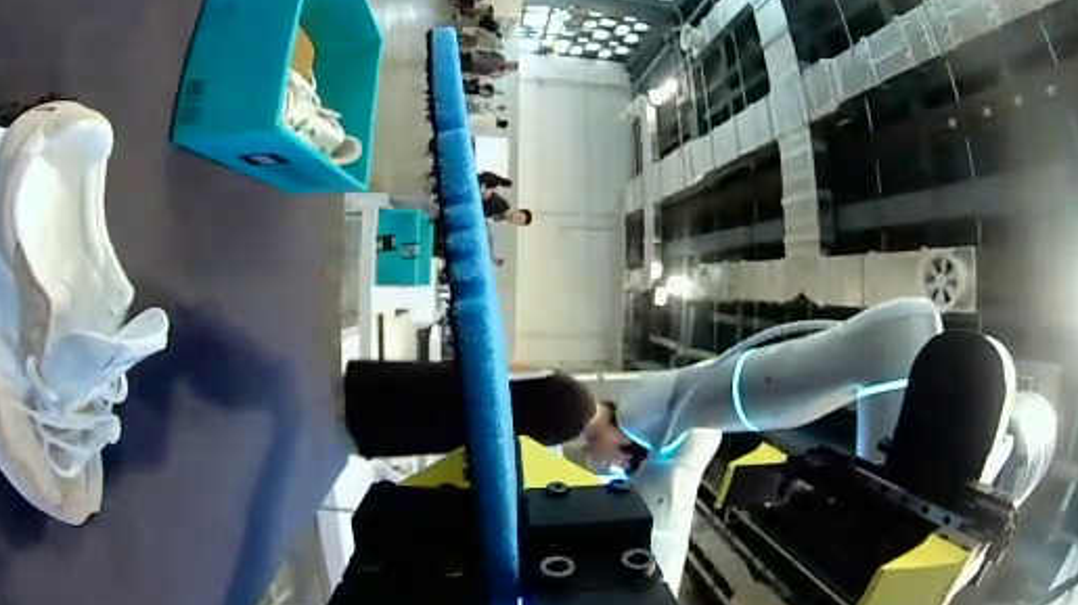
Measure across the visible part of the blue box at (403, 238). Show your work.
Actual size: about 27.5 cm
Edge pixels: (403, 210), (403, 285)
Apparent size = 285 - 210 = 75 px
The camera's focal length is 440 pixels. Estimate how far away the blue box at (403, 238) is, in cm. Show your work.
Depth = focal length * actual size / apparent size = 440 * 27.5 / 75 = 161.3 cm
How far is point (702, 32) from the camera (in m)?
7.392
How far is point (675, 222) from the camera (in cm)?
849.9
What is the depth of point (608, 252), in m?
8.586
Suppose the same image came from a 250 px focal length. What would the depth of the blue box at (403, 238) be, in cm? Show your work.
Depth = focal length * actual size / apparent size = 250 * 27.5 / 75 = 91.7 cm
